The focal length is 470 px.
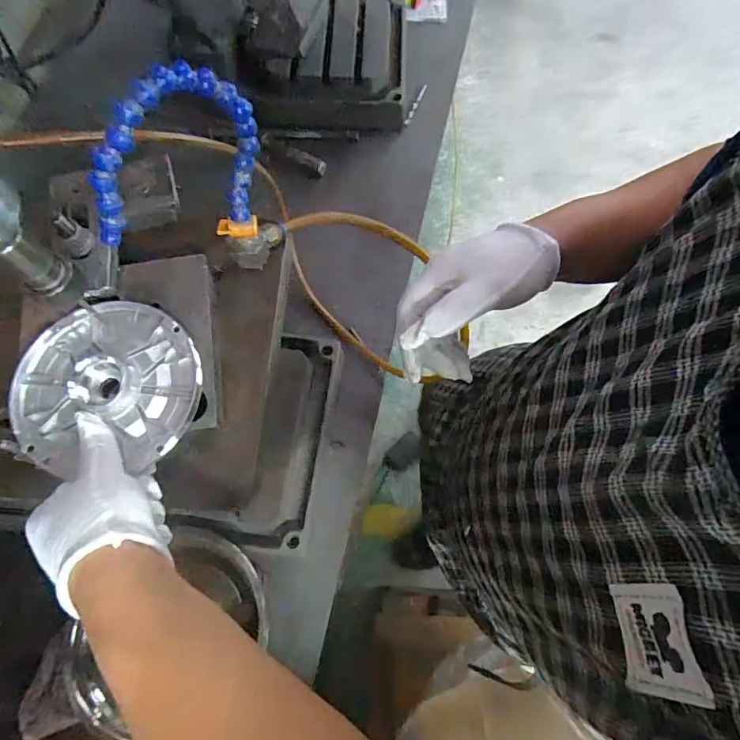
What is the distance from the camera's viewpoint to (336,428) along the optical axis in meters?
0.669

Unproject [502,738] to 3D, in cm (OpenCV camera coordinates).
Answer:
(13.5, 37.6, 47.7)

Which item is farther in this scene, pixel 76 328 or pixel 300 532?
pixel 300 532

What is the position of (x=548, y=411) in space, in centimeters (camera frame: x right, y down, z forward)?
(11.7, 2.7, 30.7)

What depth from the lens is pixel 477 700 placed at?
0.498m

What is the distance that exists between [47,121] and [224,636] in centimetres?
112.9

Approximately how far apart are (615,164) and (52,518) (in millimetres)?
1990

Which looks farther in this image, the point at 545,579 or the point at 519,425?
the point at 519,425

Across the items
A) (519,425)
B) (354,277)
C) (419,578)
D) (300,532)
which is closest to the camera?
(519,425)

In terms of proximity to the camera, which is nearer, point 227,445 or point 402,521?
point 227,445

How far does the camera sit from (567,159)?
1701mm

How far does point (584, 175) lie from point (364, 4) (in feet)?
3.752

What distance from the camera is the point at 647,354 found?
0.796ft

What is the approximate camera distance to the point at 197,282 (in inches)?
15.47

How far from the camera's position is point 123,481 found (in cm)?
30.1

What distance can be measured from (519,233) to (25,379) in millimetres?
383

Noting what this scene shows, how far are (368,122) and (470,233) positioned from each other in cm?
78.3

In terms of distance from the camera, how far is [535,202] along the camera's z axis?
1.657 m

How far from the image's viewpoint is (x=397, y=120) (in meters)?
0.882

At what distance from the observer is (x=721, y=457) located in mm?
167

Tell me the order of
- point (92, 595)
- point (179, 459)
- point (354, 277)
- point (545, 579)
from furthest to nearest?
point (354, 277) → point (179, 459) → point (545, 579) → point (92, 595)

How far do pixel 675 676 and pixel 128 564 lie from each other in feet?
0.902

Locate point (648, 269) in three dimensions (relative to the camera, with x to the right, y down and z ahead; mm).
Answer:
(159, -57, 268)
